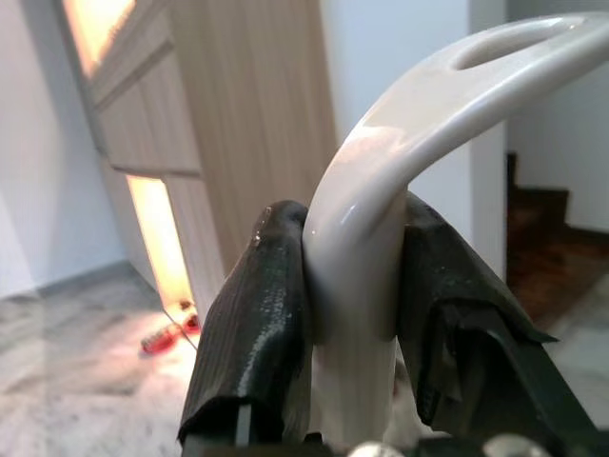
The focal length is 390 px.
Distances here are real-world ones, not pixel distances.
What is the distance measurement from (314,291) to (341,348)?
1.6 cm

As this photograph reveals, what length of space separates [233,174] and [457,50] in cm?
100.5

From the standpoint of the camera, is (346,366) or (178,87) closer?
(346,366)

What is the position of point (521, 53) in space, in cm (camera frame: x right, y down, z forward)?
(3.5, -2.7, 6.2)

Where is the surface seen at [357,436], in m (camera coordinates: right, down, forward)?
(0.013, 0.054, 0.097)

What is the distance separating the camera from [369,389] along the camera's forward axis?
0.089m

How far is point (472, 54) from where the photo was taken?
0.068 meters

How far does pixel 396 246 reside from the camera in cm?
6.9

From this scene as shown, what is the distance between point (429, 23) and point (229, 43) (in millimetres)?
484

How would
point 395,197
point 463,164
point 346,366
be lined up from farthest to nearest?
point 463,164 > point 346,366 > point 395,197

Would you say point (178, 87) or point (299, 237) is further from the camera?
point (178, 87)

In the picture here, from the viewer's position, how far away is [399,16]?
0.921 m

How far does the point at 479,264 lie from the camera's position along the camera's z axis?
0.065m

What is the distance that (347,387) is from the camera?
3.44 inches

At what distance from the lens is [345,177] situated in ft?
0.219

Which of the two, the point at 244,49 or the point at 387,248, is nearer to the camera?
the point at 387,248

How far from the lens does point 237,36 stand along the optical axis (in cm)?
97.1

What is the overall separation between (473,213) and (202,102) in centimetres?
73.1

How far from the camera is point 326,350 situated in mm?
81

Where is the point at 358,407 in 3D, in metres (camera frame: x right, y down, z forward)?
(0.013, 0.044, 0.091)

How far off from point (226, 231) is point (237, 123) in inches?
11.58

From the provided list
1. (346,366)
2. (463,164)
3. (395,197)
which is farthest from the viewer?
(463,164)
